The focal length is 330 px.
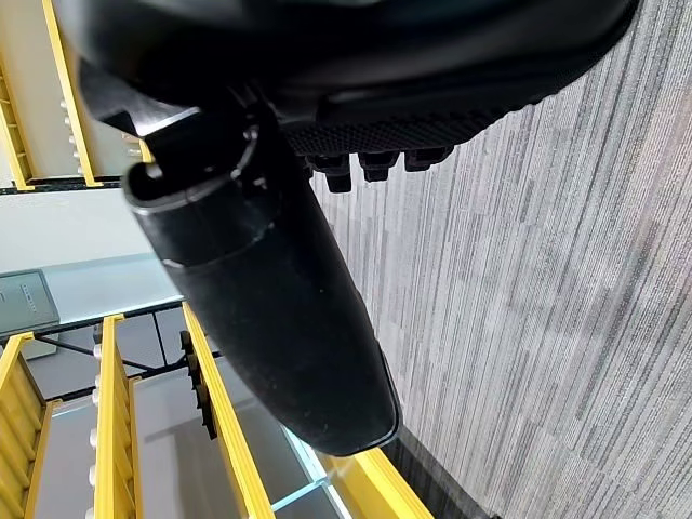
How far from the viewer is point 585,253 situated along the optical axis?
586 millimetres

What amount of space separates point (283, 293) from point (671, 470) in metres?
0.773

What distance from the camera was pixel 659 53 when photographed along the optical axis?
17.96 inches

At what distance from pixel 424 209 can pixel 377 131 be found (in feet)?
2.906

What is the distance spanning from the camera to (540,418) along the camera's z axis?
707 mm

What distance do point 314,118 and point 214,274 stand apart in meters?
0.036

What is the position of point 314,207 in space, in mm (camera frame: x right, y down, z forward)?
(-6, -13, 69)

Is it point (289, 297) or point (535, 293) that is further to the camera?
point (535, 293)

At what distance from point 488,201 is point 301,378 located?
0.765 m

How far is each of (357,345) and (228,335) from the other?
0.099ft

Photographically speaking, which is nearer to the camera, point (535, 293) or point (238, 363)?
point (238, 363)

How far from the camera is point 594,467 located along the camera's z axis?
62.3 cm

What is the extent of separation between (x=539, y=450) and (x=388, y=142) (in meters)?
0.877

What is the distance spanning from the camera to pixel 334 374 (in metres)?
0.078

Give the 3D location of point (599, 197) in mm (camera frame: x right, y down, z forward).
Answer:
(431, -120, 553)

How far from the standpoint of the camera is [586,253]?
0.584 meters

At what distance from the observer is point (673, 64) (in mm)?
445

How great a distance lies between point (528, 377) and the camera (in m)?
0.719

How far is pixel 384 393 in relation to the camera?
0.090m

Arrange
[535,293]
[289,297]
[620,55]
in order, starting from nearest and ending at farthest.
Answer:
[289,297]
[620,55]
[535,293]

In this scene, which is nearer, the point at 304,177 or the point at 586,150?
the point at 304,177

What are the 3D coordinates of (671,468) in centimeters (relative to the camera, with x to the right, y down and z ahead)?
(52.9, 32.2, 51.4)

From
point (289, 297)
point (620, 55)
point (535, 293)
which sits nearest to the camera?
point (289, 297)
